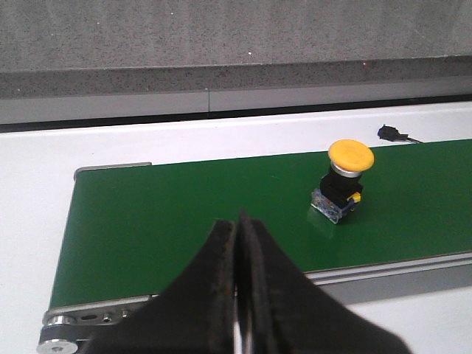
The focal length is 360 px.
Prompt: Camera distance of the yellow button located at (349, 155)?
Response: 12.0 inches

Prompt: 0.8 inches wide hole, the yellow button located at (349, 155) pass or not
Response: no

